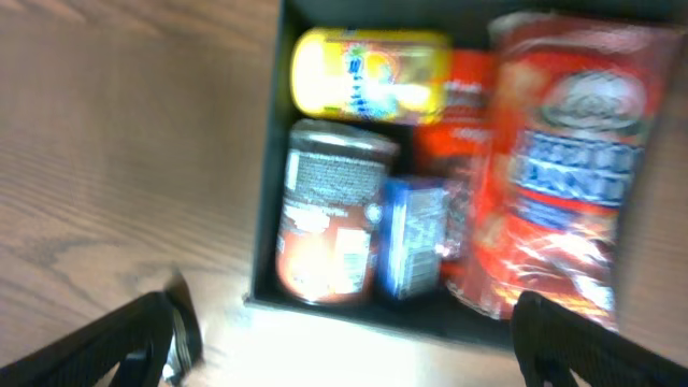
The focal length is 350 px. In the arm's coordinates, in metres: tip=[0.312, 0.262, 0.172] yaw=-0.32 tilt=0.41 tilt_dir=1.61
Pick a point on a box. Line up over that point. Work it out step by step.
Box: pixel (435, 317)
Spot straight below the gripper: (370, 239)
Offset right in the image ~ 0.040 m
Offset up in the image ~ -0.044 m
Image right, in the arm's axes = (cos(yaw), sin(yaw)) = (cos(-0.32), sin(-0.32)) = (0.949, -0.315)
Image up, in the arm's axes = (-sin(yaw), cos(yaw)) = (0.315, 0.949)
Move = offset right * image right + offset up * image up = 0.040 * (0.949, -0.315) + (-0.044) * (0.315, 0.949) = (0.024, -0.054) m
New position = tip + move = (0.312, 0.262) + (0.024, -0.054) = (0.336, 0.208) m
Length of the move = sqrt(0.024**2 + (-0.054)**2) = 0.059 m
Lined up before moving (within 0.02 m)? 0.059 >= 0.02, so no
